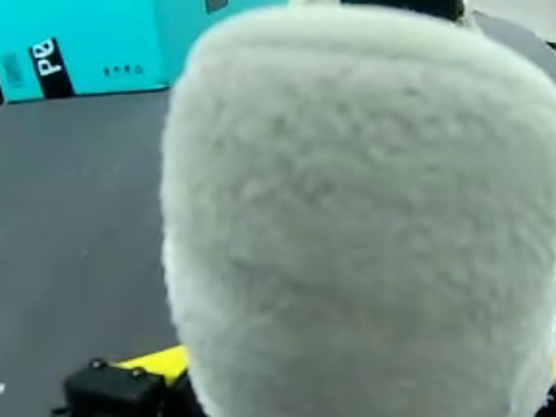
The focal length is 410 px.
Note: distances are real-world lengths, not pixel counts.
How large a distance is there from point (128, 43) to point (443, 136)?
0.371m

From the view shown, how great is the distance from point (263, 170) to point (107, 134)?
29.8 cm

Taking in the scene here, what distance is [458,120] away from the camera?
0.043 meters

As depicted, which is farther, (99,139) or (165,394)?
(99,139)

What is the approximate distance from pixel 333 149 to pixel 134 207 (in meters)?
0.198

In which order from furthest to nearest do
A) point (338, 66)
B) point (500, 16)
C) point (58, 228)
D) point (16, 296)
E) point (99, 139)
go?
point (500, 16) > point (99, 139) > point (58, 228) > point (16, 296) > point (338, 66)

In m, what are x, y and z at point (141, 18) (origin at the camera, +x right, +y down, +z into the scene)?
(-0.129, -0.167, 0.324)

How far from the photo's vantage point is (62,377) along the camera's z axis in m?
0.139

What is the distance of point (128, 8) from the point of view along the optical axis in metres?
0.320

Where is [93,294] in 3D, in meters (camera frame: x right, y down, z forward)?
(-0.087, 0.039, 0.174)

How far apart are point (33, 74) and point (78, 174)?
0.240 meters

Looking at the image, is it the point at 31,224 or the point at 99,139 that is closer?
the point at 31,224

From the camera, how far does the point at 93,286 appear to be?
0.177 metres

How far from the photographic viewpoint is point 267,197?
0.050 m

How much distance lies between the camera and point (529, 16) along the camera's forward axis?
2403 millimetres

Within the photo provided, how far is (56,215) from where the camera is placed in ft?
0.748

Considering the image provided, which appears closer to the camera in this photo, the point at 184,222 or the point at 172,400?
the point at 184,222

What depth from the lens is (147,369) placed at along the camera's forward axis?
0.276 ft

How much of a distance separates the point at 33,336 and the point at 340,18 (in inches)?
7.20

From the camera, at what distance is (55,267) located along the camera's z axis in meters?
0.191

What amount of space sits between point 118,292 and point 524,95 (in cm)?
17.4

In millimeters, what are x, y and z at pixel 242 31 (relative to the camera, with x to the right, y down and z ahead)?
(-5, -23, 50)

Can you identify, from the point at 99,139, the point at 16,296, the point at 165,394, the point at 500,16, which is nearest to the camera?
the point at 165,394
